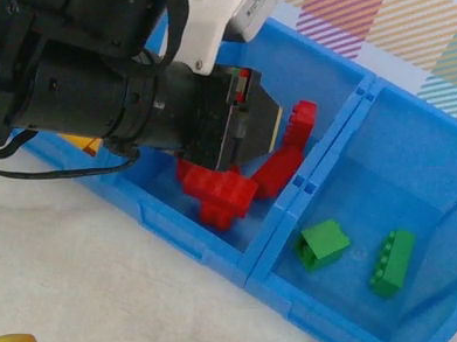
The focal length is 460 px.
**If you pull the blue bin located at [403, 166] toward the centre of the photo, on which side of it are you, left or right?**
Left

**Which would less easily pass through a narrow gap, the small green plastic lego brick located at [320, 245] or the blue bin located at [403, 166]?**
The blue bin

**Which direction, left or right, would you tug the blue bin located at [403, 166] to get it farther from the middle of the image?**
Right

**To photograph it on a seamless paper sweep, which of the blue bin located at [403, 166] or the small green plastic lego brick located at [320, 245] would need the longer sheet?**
The blue bin

